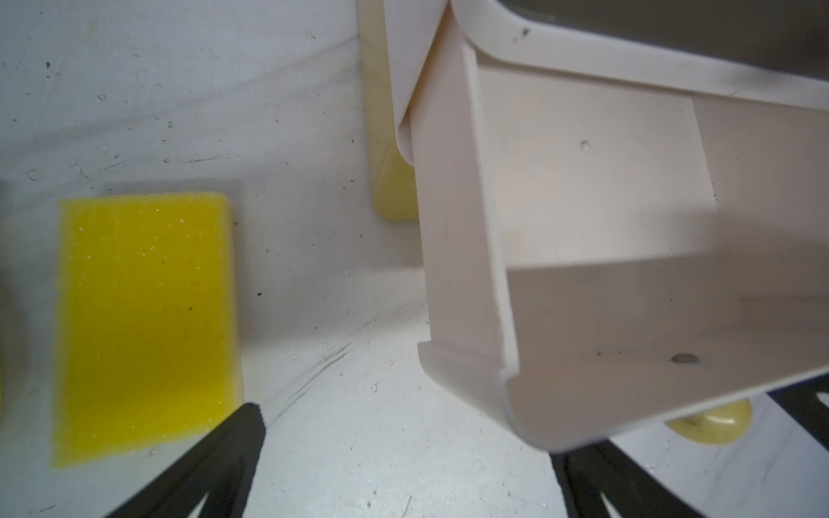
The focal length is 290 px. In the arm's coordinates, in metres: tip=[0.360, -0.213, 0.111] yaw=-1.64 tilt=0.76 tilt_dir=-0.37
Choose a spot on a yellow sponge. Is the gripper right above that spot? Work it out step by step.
Yellow sponge: pixel (144, 323)
Going straight down, the gripper lands at: (368, 378)
Error right in the image ≈ -0.112 m
Error up in the image ≈ 0.029 m
Image right, in the arm's axes = (cos(yaw), sin(yaw)) = (cos(-1.64), sin(-1.64)) = (-0.069, -0.998)
Image up, in the arm's axes = (-sin(yaw), cos(yaw)) = (0.998, -0.069)
Move = error right * image right + error up * image up = -0.112 * (-0.069, -0.998) + 0.029 * (0.998, -0.069) = (0.037, 0.110) m
Goal = tip + move = (0.360, -0.213) + (0.037, 0.110) = (0.397, -0.103) m
Length of the move = sqrt(0.037^2 + 0.110^2) = 0.116 m
Lined up (within 0.02 m)? 0.116 >= 0.02, so no
